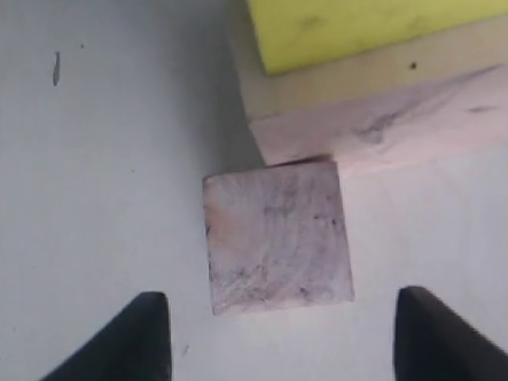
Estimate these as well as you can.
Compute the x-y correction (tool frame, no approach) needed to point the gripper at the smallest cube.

Left 0.1 cm, up 0.5 cm.

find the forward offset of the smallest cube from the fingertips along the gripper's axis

Approximately 3.9 cm.

